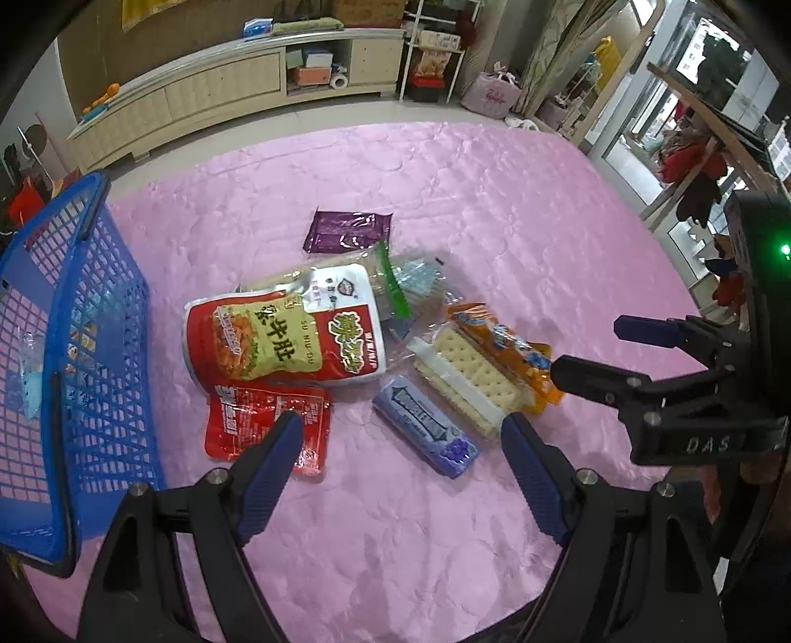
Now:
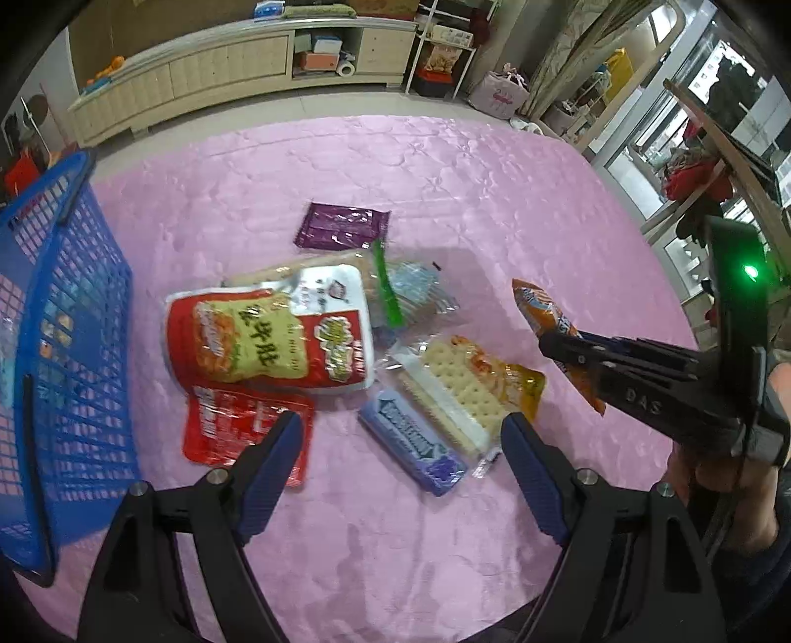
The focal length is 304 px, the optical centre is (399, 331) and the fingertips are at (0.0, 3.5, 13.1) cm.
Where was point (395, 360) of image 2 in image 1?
[409, 349]
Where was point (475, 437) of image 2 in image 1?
[490, 417]
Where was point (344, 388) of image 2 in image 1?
[358, 378]
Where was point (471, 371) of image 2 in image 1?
[482, 354]
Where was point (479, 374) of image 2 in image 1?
[490, 357]
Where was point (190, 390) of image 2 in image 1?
[210, 389]
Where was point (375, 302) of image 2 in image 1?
[383, 296]
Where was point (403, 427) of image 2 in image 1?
[416, 412]
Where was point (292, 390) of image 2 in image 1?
[309, 383]
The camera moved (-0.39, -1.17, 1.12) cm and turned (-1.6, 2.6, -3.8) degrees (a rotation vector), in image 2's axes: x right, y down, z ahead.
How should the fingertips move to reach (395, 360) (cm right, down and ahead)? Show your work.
In image 1: (409, 349)
Lens distortion: small
Corrected for the turn = (409, 349) rotated by (1.6, -2.6, 3.8) degrees = (394, 341)
Disparity in y = 341 - 360 = -19 px
Pixels from centre = 341 - 331 = 10 px
Depth = (focal length * move down - pixels from centre * move ahead) / disparity = (304 * (-1.17) - 10 * 1.12) / (-19) = (-355.68 - 11.2) / (-19) = -366.88 / (-19) = 19.3 cm
Right of the camera = (x - centre x) * depth / focal length = (395 - 399) * 19.3 / 304 = -0.3 cm
Down from the camera = (y - centre y) * depth / focal length = (360 - 331) * 19.3 / 304 = 1.8 cm
From the fingertips = (right, down, depth) - fingertips = (-0.3, 1.8, 19.3) - (0.0, 3.5, 13.1) = (-0.3, -1.7, 6.2) cm
Between the fingers? no
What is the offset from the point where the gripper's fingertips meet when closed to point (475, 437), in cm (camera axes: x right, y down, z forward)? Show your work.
In image 1: (490, 417)
Lens distortion: too large to triangulate
Depth: about 18.9 cm
Right of the camera: about 5.0 cm
Down from the camera: about 7.1 cm
From the fingertips = (right, down, depth) - fingertips = (5.0, 7.1, 18.9) - (0.0, 3.5, 13.1) = (5.0, 3.6, 5.8) cm
Between the fingers? no
